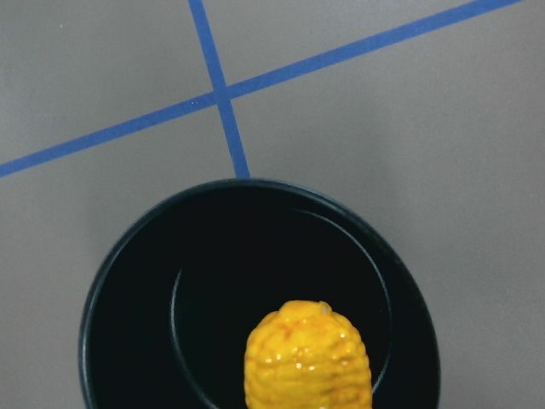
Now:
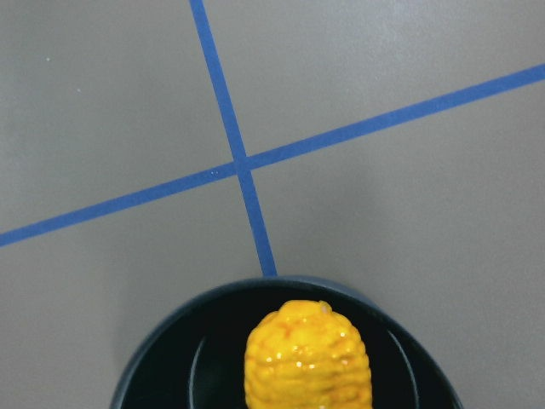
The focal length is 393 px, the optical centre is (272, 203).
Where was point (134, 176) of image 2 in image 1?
[117, 109]
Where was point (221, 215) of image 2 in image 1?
[202, 144]
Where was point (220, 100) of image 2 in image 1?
[200, 31]
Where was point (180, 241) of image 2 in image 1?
[162, 171]
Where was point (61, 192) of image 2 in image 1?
[46, 127]
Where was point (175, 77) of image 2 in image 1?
[156, 10]
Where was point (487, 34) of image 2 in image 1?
out of view
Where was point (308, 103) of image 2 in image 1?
[287, 31]
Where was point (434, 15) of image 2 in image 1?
out of view
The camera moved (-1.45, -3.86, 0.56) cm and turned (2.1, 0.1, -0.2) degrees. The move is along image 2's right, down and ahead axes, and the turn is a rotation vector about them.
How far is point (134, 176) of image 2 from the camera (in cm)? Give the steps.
Same point in image 1: (117, 109)
Lens distortion: small
Corrected for the turn = (117, 109) rotated by (-2.1, -0.1, 0.2) degrees = (118, 124)
Shift in y = 124 − 176 = -52 px
Pixels from centre = 124 − 203 = -79 px
Depth = (focal length × move down − pixels from centre × move ahead) / shift = (393 × (-3.86) − (-79) × 0.56) / (-52) = (-1516.98 − (-44.24)) / (-52) = -1472.74 / (-52) = 28.3 cm
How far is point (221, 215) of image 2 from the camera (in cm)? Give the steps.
Same point in image 1: (202, 144)
Lens distortion: small
Corrected for the turn = (202, 144) rotated by (-2.1, -0.1, 0.2) degrees = (202, 158)
Shift in y = 158 − 215 = -57 px
Pixels from centre = 158 − 203 = -45 px
Depth = (focal length × move down − pixels from centre × move ahead) / shift = (393 × (-3.86) − (-45) × 0.56) / (-57) = (-1516.98 − (-25.2)) / (-57) = -1491.78 / (-57) = 26.2 cm
